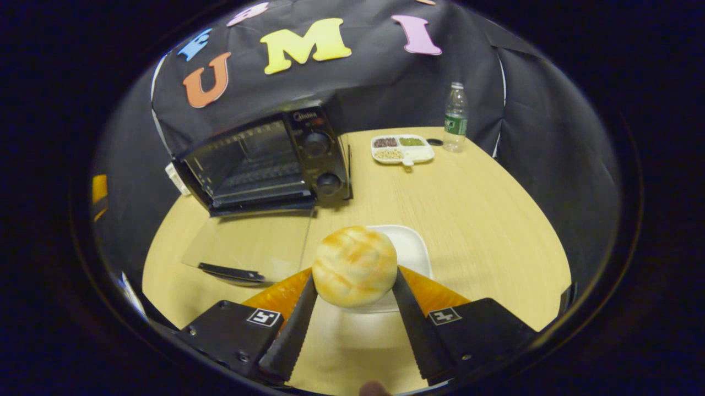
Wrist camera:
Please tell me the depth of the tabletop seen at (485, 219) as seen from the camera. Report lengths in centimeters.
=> It's 24.2 cm away.
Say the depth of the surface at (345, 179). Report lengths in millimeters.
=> Maybe 285 mm.
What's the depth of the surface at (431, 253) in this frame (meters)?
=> 0.223 m, roughly.
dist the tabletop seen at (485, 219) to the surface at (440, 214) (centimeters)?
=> I'd say 8.8 cm.
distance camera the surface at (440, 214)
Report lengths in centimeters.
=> That's 27.1 cm.
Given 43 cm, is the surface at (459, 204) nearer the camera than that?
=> Yes
